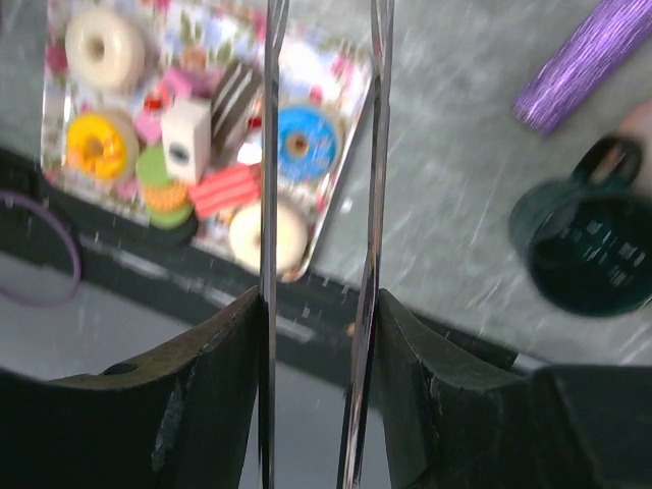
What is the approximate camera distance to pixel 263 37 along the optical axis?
1.095 ft

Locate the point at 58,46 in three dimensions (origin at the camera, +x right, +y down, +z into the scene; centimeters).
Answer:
(-25.7, -18.4, 37.1)

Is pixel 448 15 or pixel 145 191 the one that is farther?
pixel 145 191

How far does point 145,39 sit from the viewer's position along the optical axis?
356 mm

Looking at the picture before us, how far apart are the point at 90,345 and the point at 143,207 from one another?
209 millimetres

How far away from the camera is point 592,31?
0.877 feet

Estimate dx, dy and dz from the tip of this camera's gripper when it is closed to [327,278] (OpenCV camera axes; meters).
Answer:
(-0.001, 0.017, 0.246)

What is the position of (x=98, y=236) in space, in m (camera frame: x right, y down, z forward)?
(-0.258, -0.006, 0.435)

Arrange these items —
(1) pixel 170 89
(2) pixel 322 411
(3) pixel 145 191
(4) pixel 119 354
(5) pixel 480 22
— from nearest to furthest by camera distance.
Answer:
(5) pixel 480 22 < (1) pixel 170 89 < (3) pixel 145 191 < (2) pixel 322 411 < (4) pixel 119 354

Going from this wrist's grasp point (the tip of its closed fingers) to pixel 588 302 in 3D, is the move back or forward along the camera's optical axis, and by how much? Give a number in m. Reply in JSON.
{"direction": "forward", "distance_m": 0.128}

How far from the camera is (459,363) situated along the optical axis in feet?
0.25

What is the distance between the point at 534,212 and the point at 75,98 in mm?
427

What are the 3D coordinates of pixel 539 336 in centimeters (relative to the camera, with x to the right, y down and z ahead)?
(19.1, 8.8, 36.9)

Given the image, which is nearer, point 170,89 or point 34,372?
point 170,89

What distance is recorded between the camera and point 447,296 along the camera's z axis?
37.6 cm

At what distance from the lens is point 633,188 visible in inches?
9.63

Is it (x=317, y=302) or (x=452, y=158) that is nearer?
(x=452, y=158)

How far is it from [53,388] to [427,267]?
1.147 ft

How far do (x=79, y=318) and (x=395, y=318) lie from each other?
0.49 metres

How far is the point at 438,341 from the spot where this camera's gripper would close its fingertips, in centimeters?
6.5

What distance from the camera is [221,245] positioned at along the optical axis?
399 millimetres

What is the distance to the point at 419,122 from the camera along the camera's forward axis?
333mm

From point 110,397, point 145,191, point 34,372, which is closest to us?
point 110,397

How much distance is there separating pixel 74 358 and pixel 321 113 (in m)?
0.44

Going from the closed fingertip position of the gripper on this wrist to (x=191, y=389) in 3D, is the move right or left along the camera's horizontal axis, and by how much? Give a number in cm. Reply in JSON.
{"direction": "left", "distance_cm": 2.0}

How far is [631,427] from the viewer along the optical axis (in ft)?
0.10

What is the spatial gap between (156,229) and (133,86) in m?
0.13
